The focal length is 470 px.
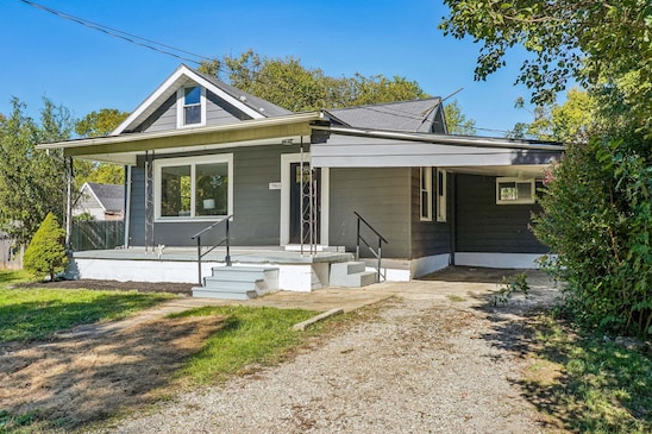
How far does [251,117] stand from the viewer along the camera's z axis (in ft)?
36.6

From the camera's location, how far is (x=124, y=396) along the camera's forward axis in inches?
135

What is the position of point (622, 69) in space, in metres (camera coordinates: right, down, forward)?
(3.24, -1.61, 5.33)

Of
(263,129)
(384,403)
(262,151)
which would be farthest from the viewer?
(262,151)

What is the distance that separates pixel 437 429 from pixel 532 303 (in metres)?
4.89

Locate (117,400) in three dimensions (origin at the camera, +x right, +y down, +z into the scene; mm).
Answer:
(-1529, 1341, 3344)

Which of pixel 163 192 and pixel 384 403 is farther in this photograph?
pixel 163 192

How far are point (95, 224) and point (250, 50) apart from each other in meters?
22.3

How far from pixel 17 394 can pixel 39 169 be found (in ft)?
38.0

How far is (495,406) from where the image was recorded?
10.7 ft

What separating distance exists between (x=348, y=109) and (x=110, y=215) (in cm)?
2551

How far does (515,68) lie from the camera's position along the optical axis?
7305 millimetres

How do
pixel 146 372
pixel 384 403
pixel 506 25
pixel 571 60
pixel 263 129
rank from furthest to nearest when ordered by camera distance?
pixel 263 129 > pixel 571 60 > pixel 506 25 > pixel 146 372 > pixel 384 403

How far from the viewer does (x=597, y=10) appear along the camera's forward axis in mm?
4337

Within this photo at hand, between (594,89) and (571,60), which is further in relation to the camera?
(594,89)

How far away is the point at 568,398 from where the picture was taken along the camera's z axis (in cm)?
336

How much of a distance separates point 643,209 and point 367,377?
268 centimetres

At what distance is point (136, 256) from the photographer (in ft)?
33.6

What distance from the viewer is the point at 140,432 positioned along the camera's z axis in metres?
2.80

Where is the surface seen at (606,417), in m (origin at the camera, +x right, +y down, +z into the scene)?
(1.77, 1.27, 3.02)

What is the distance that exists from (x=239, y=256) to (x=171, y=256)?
5.32ft

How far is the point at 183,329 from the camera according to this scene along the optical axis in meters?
5.54

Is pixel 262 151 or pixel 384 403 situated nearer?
pixel 384 403
